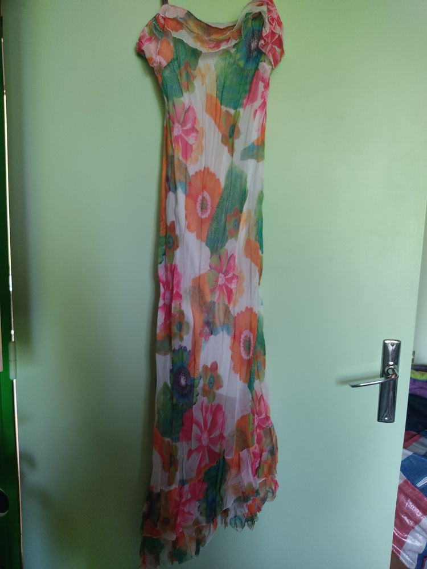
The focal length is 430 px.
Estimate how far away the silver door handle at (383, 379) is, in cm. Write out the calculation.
Endpoints: (385, 339), (378, 422)
Actual size ≈ 17.8 cm
Apparent size = √((385 − 378)² + (422 − 339)²) = 83 px
Depth = focal length × actual size ÷ apparent size = 430 × 17.8 ÷ 83 = 92.2 cm
